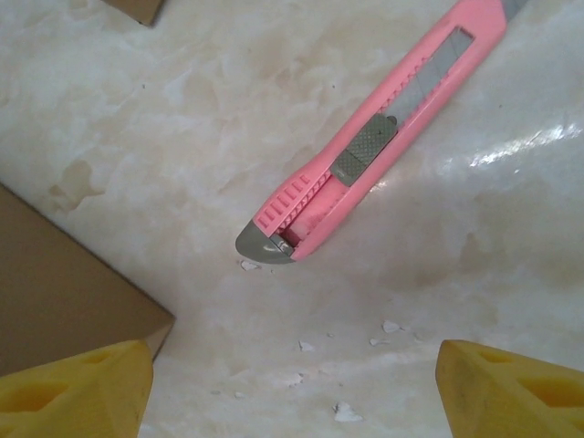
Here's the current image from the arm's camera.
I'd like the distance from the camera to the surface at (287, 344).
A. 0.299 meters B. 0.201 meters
B. 0.201 meters
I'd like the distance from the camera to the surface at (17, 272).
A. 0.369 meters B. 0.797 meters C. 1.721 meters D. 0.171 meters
D. 0.171 meters
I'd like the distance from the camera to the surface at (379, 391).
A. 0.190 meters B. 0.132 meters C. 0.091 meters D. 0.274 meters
A. 0.190 meters
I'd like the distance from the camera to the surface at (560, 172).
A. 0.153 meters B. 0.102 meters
A. 0.153 meters
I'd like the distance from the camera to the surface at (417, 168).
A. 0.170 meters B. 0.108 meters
A. 0.170 meters
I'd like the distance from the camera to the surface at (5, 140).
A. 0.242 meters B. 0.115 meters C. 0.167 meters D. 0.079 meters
A. 0.242 meters
